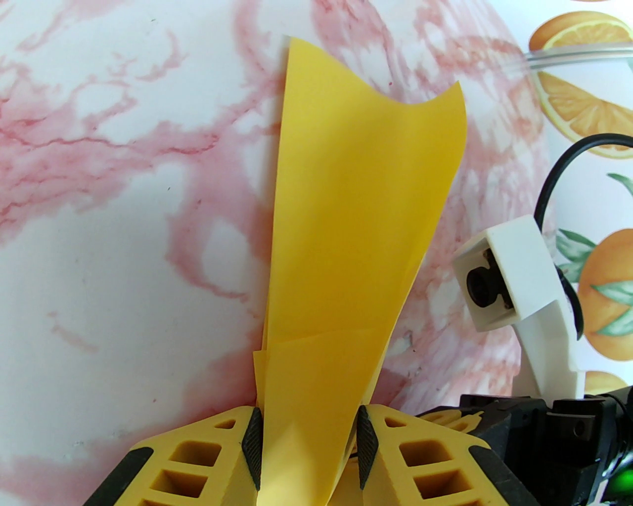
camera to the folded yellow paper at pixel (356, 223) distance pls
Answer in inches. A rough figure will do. 4 in
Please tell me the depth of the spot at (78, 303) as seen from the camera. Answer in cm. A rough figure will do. 6 cm
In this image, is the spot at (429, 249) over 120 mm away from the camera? yes
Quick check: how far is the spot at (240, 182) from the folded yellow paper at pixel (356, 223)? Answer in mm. 43 mm
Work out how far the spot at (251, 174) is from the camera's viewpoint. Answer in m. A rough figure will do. 0.09 m
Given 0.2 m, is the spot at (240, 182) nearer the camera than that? yes
